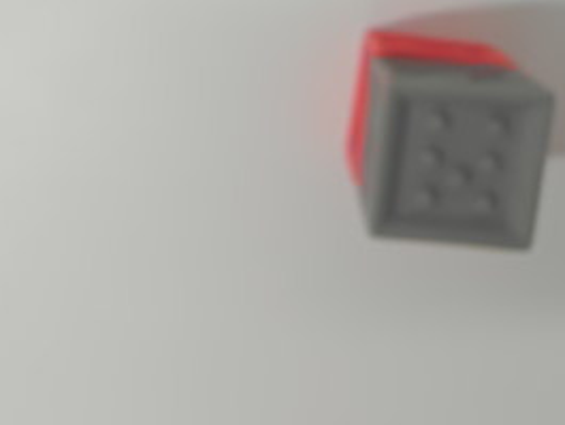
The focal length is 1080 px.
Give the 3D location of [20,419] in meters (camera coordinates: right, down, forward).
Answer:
(-0.117, 0.092, 0.490)

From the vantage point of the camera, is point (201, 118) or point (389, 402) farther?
point (389, 402)

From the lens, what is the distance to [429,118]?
0.350 meters

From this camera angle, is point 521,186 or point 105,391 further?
point 105,391

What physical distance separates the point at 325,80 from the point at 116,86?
0.087 m

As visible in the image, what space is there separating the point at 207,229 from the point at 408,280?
0.090 metres

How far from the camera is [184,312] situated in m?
0.477

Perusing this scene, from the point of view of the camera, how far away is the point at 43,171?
0.461 m

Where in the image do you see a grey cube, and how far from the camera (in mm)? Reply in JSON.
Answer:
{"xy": [459, 159], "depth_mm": 354}

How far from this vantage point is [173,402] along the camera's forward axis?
1.600ft

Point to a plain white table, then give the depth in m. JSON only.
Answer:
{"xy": [1, 84], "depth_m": 0.451}

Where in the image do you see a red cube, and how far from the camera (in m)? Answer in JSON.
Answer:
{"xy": [410, 56], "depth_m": 0.394}

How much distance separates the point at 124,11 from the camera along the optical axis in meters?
0.443

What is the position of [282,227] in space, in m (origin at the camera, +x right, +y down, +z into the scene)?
(0.000, 0.006, 0.467)

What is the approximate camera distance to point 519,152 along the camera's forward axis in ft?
1.159

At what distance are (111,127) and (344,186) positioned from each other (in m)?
0.102

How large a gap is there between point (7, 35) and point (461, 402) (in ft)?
0.832

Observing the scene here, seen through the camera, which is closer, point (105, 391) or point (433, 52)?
point (433, 52)

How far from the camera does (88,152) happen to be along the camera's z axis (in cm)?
45.9

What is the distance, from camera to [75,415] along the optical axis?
0.489 m
